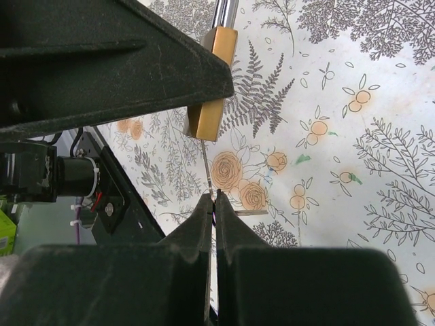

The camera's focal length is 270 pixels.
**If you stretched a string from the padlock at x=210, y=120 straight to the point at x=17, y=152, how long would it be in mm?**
Roughly 326 millimeters in a straight line.

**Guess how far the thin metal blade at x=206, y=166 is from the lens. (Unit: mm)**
About 278 millimeters.

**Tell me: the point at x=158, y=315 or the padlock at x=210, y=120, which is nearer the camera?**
Going with the point at x=158, y=315.

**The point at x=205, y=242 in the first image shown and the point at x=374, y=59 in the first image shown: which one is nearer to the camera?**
the point at x=205, y=242 in the first image shown

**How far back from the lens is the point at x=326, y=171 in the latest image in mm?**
Close to 201 millimeters.

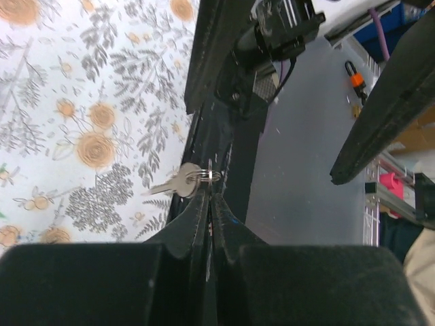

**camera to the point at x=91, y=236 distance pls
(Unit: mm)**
The camera is 288 millimeters from the point at x=91, y=236.

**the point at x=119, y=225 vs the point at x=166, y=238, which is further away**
the point at x=119, y=225

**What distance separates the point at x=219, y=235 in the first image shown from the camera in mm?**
89 millimeters, roughly.

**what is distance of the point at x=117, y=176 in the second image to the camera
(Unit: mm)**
About 313 millimeters.

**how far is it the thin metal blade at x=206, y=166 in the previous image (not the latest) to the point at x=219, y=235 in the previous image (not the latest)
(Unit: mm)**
About 191 millimeters apart.

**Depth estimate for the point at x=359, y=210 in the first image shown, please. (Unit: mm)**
It's 184 millimeters away.

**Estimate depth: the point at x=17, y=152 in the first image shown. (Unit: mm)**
325 millimeters.

